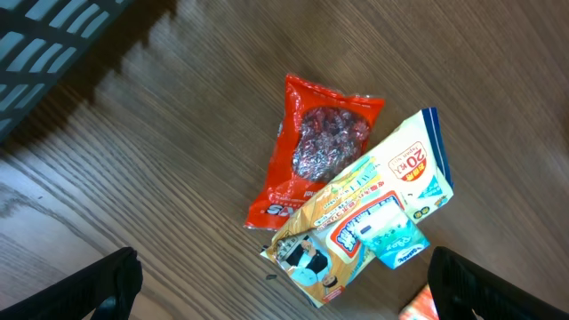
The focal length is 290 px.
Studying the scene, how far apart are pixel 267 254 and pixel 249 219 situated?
0.147 feet

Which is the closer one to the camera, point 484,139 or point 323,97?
point 323,97

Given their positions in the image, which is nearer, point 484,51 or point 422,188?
point 422,188

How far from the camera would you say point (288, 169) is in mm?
278

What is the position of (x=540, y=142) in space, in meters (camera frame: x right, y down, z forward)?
(0.329, -0.023, 0.369)

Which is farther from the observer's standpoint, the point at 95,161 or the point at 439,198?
the point at 439,198

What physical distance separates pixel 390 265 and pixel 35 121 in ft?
1.25

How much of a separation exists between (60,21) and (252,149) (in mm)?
181

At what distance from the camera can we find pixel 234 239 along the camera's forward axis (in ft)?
1.04

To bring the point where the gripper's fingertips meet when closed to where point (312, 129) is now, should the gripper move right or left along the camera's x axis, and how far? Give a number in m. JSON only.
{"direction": "right", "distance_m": 0.027}

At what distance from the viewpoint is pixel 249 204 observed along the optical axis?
0.31m

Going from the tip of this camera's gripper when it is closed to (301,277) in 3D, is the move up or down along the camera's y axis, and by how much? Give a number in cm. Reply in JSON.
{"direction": "down", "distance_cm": 8.2}

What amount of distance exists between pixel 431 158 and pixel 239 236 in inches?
8.53

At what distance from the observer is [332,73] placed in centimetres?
30.4

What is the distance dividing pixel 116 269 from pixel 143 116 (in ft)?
0.74

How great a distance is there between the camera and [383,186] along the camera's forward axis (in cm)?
28.4

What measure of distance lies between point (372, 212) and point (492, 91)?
8.52 inches

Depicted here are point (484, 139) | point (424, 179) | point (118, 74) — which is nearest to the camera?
point (118, 74)

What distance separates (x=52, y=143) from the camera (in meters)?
0.27

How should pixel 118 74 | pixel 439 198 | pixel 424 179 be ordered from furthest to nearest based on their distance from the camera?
pixel 439 198
pixel 424 179
pixel 118 74

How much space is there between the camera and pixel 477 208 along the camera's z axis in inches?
14.54

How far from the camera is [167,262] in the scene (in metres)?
0.31

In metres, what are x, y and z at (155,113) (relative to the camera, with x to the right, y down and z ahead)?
(-0.126, -0.046, 0.279)

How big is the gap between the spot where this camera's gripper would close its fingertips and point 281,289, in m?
0.27

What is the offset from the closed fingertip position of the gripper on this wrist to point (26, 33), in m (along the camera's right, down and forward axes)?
(-0.139, -0.102, 0.059)

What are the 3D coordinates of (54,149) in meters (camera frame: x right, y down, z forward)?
(-0.217, -0.010, 0.269)

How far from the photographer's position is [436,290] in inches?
3.58
